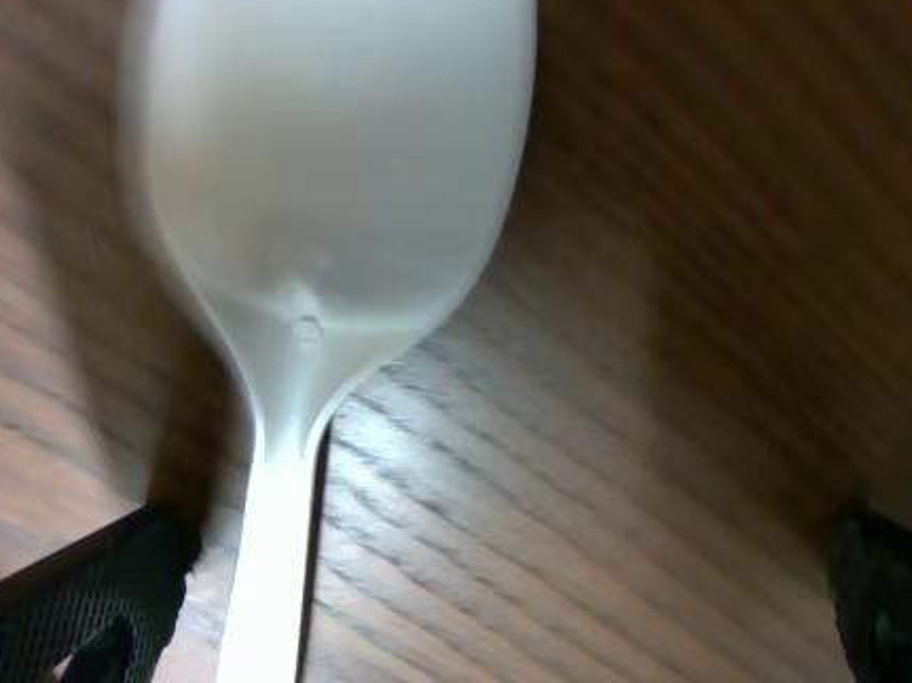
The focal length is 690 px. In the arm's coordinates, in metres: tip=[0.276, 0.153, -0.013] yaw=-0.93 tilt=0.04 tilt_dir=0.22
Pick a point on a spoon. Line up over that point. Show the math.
Spoon: at (331, 68)
Spot straight below the gripper: (491, 543)
Error right in the picture ~ -0.016 m
Error up in the picture ~ 0.063 m
Picture right, in the arm's axes = (cos(yaw), sin(yaw)) = (cos(-0.93), sin(-0.93)) = (0.598, -0.802)
Picture up, in the arm's axes = (-sin(yaw), cos(yaw)) = (0.802, 0.598)
Move = error right * picture right + error up * picture up = -0.016 * (0.598, -0.802) + 0.063 * (0.802, 0.598) = (0.041, 0.051) m
Goal = tip + move = (0.276, 0.153) + (0.041, 0.051) = (0.317, 0.204) m
Distance to move = sqrt(0.041**2 + 0.051**2) = 0.065 m
Lined up already (within 0.02 m)? 0.065 >= 0.02, so no
